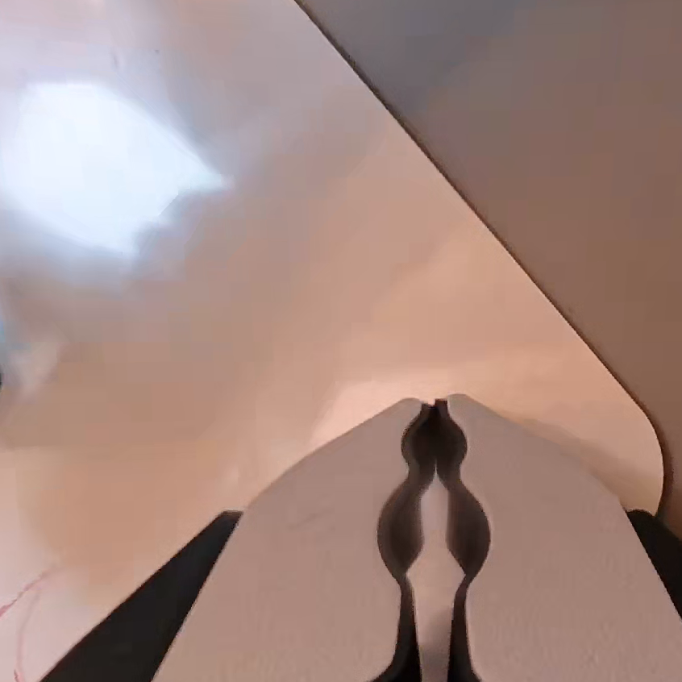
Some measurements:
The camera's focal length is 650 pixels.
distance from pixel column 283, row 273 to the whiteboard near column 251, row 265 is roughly 12 millimeters
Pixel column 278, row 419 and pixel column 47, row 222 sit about 123 millimeters from each other.
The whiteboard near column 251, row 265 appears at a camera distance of 191 millimeters.
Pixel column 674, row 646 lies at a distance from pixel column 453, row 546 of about 42 millimeters.
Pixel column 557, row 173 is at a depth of 151 millimeters.
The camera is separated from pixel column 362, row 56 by 193 millimeters.
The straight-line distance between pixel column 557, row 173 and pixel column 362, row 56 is 70 millimeters.
